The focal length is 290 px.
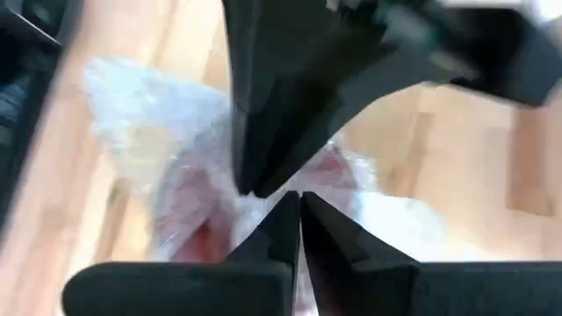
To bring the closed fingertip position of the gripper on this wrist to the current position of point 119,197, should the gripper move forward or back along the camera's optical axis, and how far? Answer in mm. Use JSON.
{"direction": "forward", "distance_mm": 90}

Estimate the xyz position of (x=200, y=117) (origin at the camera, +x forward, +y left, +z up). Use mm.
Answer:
(213, 60, 31)

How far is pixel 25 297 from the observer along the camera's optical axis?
184 mm

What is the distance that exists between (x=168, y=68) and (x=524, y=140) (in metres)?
0.310

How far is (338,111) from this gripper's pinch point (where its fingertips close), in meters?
0.039

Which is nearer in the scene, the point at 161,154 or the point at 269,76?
the point at 269,76

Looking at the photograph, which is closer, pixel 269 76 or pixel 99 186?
pixel 269 76

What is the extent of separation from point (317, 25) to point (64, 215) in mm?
212

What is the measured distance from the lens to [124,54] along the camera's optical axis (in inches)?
8.32

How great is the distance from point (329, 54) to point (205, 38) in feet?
0.575

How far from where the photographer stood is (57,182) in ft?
0.639

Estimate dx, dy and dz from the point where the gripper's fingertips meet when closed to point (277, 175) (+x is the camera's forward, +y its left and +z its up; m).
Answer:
(-0.007, 0.012, 0.013)

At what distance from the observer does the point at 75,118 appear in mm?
201

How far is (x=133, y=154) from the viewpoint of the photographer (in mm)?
205

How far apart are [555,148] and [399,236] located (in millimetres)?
174

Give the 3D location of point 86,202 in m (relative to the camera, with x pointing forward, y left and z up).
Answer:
(0.196, 0.135, -0.030)

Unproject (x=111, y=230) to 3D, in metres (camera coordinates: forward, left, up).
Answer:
(0.196, 0.118, -0.049)

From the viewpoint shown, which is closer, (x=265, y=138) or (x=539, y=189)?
(x=265, y=138)

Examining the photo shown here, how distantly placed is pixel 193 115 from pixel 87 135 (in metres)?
0.075

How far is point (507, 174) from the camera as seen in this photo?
0.804 ft

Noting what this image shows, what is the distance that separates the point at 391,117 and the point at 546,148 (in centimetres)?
15.1

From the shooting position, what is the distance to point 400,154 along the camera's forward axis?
0.765 feet

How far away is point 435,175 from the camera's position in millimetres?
235

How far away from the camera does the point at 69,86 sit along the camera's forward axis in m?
0.203

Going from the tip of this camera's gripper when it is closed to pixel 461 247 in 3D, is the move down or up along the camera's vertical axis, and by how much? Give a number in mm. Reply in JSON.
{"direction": "down", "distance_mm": 53}
